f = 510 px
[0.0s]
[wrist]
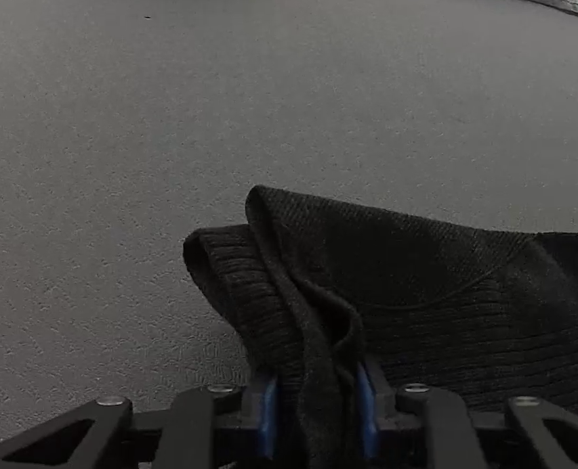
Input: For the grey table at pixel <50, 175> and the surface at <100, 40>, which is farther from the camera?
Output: That's the surface at <100, 40>.
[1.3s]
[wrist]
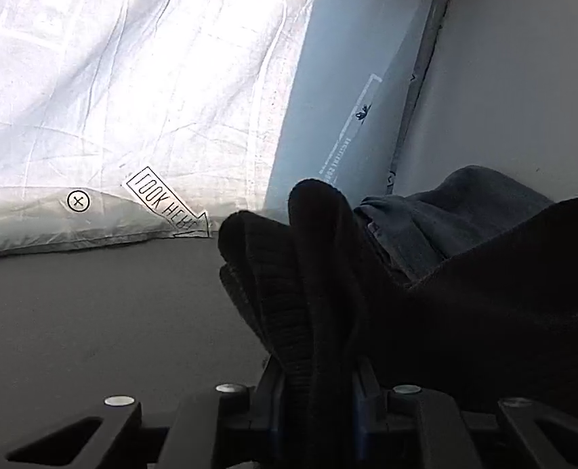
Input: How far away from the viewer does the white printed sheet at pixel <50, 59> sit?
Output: Depth: 48.3 centimetres.
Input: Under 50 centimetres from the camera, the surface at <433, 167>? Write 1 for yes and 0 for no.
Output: 0
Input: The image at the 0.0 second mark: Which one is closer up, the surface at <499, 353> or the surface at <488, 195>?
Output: The surface at <499, 353>, by the look of it.
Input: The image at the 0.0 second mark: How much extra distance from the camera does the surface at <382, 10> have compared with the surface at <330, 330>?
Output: 22.2 centimetres.
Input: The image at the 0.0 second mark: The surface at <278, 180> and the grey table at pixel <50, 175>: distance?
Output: Best guess: 11.3 centimetres.
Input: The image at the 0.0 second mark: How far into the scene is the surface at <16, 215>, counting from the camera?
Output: The surface at <16, 215> sits about 21.2 centimetres away.
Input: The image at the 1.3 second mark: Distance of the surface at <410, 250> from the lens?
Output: Estimated at 53.2 centimetres.
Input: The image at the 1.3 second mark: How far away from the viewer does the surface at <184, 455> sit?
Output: Close to 7.6 centimetres.
